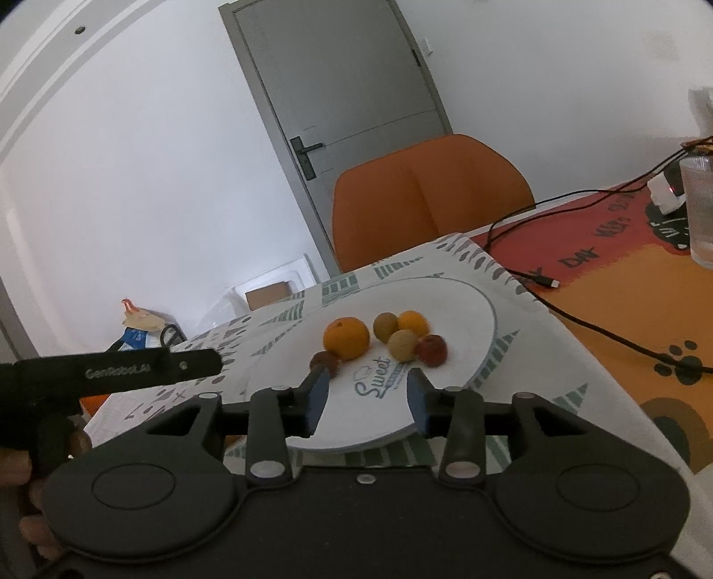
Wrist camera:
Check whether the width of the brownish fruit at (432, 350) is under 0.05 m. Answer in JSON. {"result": true}
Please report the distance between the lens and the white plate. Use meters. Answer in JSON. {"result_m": 0.241}
